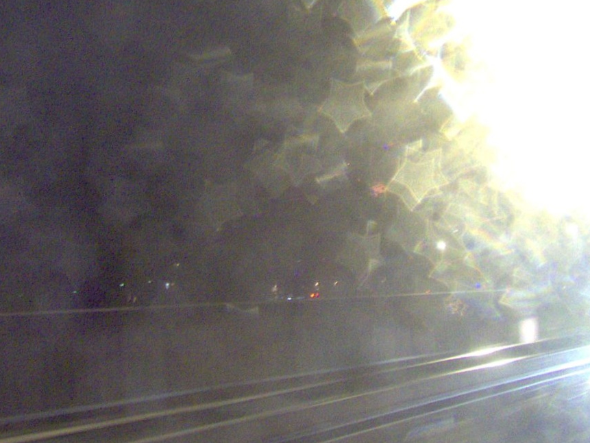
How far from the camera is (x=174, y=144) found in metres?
14.5

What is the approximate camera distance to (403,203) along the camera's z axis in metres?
12.0

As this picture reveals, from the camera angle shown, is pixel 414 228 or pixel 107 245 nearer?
pixel 414 228

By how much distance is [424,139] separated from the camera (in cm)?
1142

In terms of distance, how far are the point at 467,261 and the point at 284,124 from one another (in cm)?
442

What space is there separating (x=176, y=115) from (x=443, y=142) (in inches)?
253

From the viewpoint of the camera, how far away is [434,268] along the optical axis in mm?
13410

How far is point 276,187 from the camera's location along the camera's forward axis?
1537 cm

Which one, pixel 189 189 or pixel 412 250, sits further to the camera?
pixel 189 189

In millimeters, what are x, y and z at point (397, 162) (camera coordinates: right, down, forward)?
(1458, -824, 10594)

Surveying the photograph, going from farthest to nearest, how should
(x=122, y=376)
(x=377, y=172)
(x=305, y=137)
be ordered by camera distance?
(x=305, y=137) → (x=122, y=376) → (x=377, y=172)

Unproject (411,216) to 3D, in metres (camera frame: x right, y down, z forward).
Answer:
(1.93, -0.07, 12.26)

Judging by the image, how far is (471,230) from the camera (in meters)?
13.3

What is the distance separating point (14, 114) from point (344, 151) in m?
68.0

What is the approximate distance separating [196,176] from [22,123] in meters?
63.8

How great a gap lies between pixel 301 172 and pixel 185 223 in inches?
109

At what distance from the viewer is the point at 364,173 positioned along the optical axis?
34.3 feet

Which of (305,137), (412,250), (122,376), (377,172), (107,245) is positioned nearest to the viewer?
(377,172)

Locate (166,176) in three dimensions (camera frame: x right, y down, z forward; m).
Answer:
(-2.94, -1.02, 15.47)

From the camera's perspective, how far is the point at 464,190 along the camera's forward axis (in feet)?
37.7

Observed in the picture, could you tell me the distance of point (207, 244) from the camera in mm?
13841

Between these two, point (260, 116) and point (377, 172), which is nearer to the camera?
point (377, 172)

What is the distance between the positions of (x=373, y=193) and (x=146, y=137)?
5906mm
